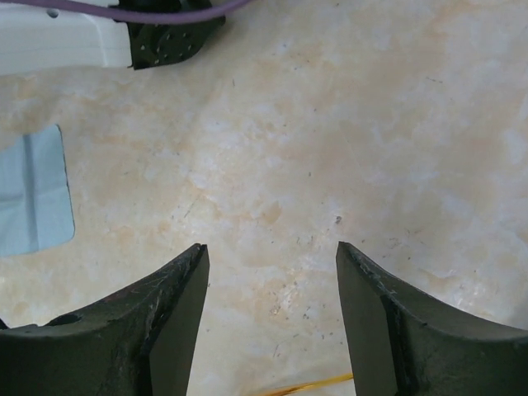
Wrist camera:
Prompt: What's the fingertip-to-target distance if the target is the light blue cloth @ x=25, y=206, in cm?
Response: 38.8 centimetres.

